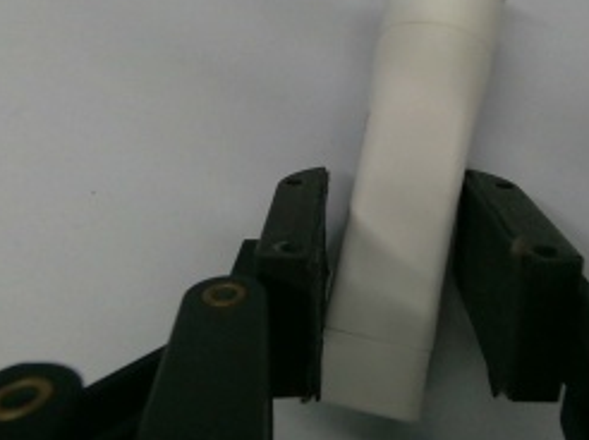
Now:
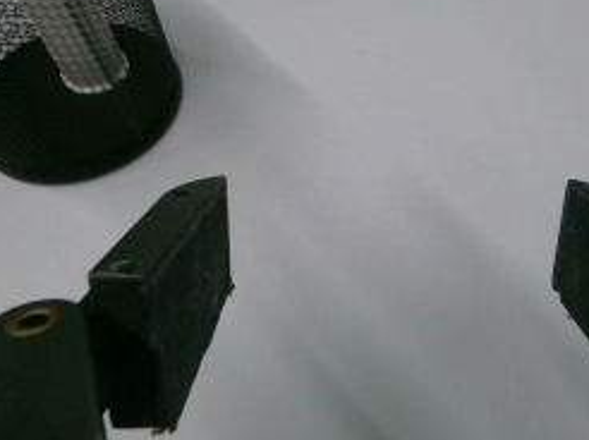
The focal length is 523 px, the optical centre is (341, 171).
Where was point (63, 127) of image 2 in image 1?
out of view
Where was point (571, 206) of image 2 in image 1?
on the gripper
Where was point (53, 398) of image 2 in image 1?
on the gripper
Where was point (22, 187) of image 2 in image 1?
out of view
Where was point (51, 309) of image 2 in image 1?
on the gripper
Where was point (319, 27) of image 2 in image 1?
out of view
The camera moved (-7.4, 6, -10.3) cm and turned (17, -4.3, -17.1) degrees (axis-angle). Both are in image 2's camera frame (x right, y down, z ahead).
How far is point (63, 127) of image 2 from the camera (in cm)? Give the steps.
Same point in image 1: out of view, so can't triangulate
Depth by eye: about 17.6 cm
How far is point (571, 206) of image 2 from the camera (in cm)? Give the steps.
Same point in image 1: it moves with the camera, so can't triangulate
Depth by eye: about 9.5 cm
